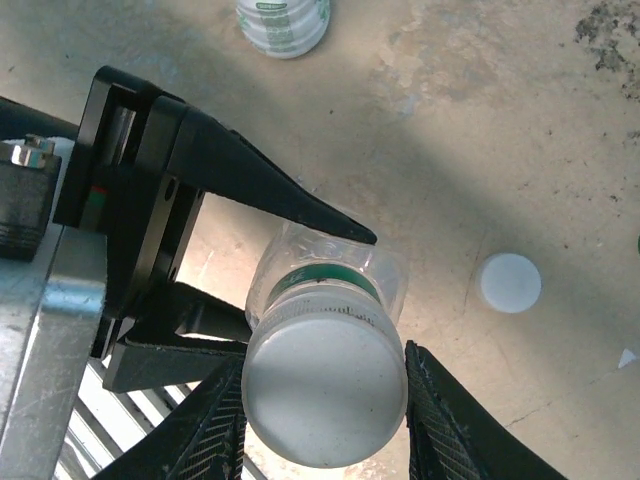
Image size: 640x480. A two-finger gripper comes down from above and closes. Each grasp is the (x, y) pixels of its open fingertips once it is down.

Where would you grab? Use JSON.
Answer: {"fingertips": [[504, 326], [508, 238]]}

